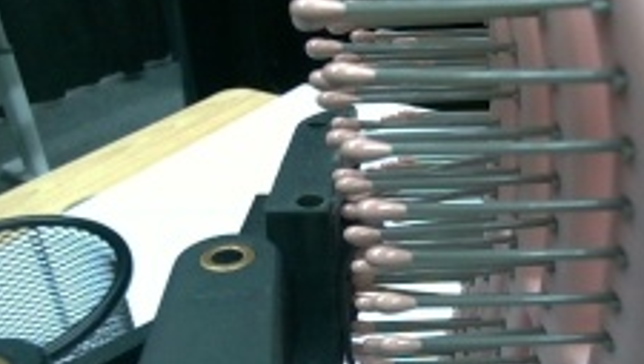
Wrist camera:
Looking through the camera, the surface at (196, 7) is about 1.5 m away.
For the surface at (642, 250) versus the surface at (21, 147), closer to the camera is the surface at (642, 250).
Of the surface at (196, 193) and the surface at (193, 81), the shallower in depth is the surface at (196, 193).
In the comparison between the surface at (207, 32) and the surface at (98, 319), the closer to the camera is the surface at (98, 319).
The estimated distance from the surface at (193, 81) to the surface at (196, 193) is 1.2 m.
